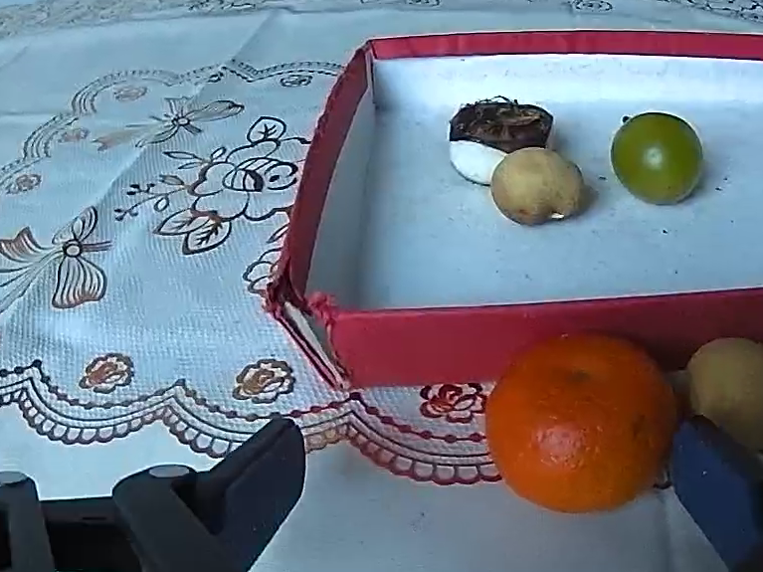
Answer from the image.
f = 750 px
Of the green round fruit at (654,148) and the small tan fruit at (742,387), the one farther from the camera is the green round fruit.
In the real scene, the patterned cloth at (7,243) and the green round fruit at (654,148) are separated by 260 millimeters, point to point.
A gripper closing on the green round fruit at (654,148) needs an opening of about 34 millimeters.
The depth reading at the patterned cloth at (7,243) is 261 millimeters.
